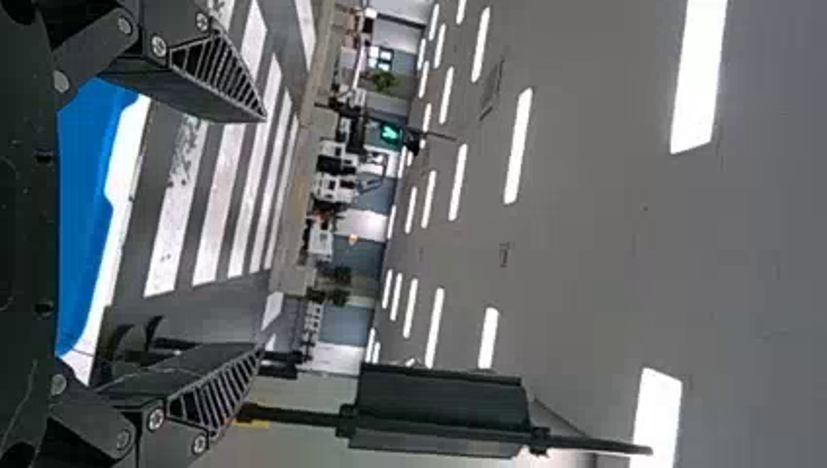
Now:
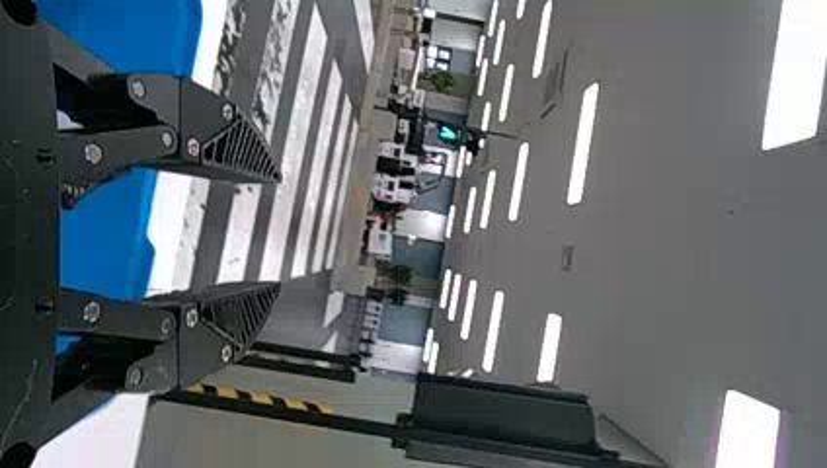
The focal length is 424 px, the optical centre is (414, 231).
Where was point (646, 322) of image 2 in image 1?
[574, 311]
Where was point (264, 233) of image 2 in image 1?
[198, 230]
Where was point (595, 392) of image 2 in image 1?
[527, 377]
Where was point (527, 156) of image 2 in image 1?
[466, 158]
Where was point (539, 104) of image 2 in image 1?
[477, 107]
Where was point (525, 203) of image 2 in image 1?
[464, 203]
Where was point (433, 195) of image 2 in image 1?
[375, 195]
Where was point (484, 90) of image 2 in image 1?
[425, 92]
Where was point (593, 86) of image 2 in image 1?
[527, 92]
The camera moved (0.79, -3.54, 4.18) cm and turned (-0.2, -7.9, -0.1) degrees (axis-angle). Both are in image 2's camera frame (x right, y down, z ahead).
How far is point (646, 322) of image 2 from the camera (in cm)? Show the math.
In image 1: (574, 311)
Lens distortion: small
Corrected for the turn = (574, 311) rotated by (0.2, 7.9, 0.1) degrees = (645, 315)
Shift in y = 315 - 322 = -7 px, too small to triangulate
Depth ≈ 278.2 cm
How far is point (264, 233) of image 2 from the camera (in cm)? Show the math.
In image 1: (198, 230)
Lens distortion: small
Corrected for the turn = (198, 230) rotated by (0.2, 7.9, 0.1) degrees = (267, 228)
Shift in y = 228 - 233 = -5 px, too small to triangulate
Depth ≈ 294.7 cm
